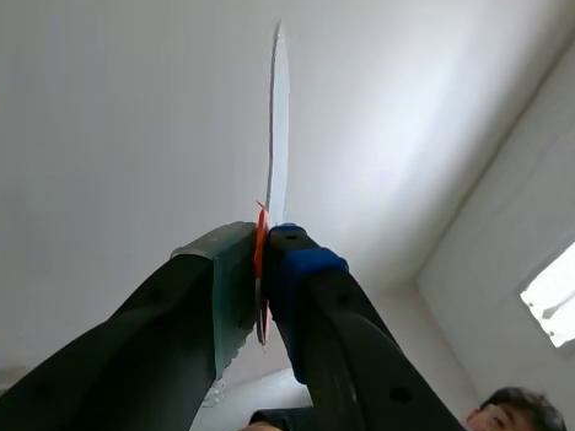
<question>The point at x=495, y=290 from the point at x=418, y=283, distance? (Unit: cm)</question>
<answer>63.6 cm</answer>
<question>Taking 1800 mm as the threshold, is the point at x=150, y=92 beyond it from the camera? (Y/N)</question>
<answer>N</answer>
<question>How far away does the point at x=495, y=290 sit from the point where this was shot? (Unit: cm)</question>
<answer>201.1 cm</answer>
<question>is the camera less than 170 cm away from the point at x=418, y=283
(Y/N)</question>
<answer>N</answer>
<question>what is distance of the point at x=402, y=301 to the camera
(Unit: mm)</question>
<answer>2618 mm</answer>
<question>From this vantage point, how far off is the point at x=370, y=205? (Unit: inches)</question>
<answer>72.6 in</answer>
